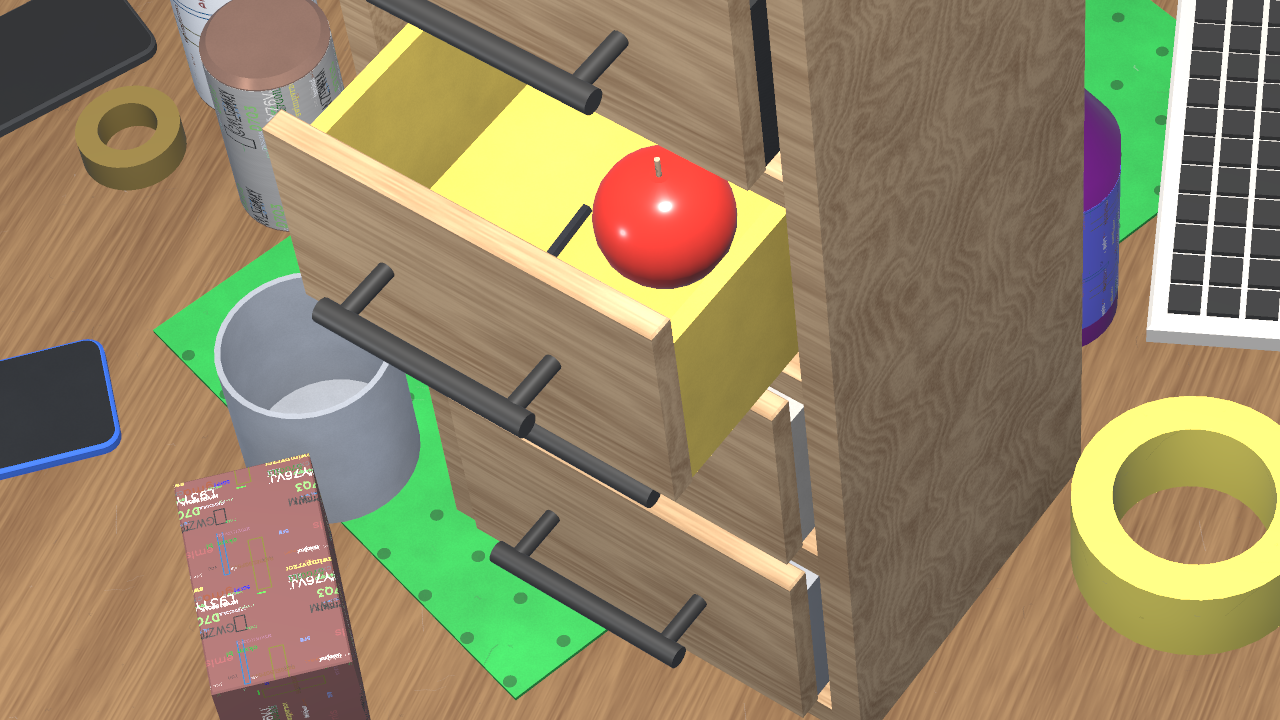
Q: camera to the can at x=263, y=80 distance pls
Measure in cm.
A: 186 centimetres
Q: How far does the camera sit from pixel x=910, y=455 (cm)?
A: 162 centimetres
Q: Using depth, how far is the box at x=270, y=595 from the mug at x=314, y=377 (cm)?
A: 18 centimetres
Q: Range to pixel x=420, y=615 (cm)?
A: 181 centimetres
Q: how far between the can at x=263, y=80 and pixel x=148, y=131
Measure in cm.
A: 17 centimetres
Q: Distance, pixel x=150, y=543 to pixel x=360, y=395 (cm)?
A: 15 centimetres
